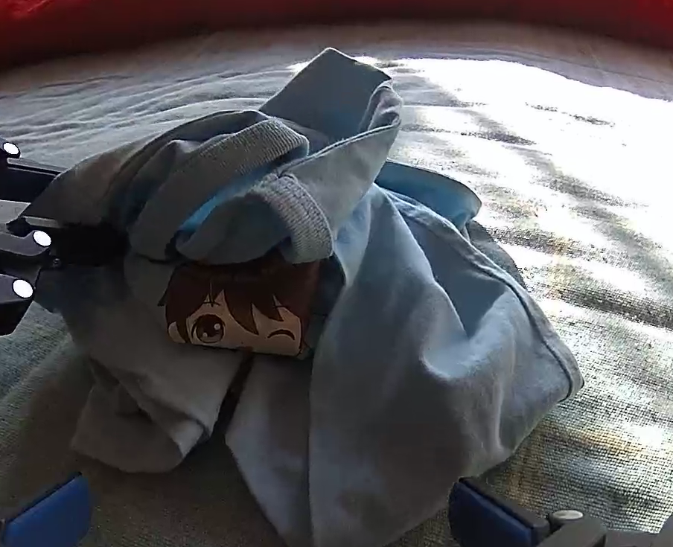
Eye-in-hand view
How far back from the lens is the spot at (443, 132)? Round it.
Approx. 40 cm.

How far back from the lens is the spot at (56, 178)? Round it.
Approx. 20 cm.

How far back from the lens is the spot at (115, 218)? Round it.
Approx. 20 cm.

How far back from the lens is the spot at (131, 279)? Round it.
Approx. 21 cm.

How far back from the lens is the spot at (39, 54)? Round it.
Approx. 87 cm.

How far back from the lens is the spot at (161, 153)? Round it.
Approx. 18 cm.

